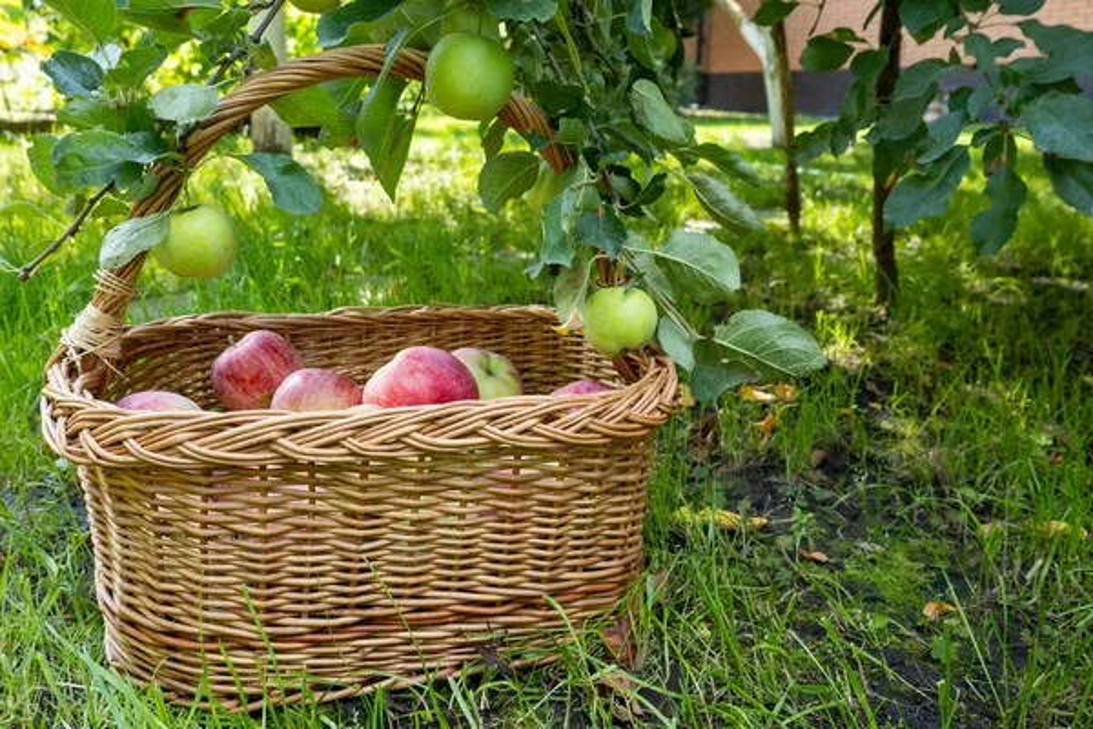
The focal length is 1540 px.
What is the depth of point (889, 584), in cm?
125.3
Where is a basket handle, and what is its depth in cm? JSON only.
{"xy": [215, 126], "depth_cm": 108.5}
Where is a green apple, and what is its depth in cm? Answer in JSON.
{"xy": [199, 243], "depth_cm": 108.0}
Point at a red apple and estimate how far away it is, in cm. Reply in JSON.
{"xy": [419, 379], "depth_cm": 118.7}
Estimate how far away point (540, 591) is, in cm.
113.0
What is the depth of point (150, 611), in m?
1.092
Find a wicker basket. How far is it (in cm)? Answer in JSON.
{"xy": [343, 489], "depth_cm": 105.5}
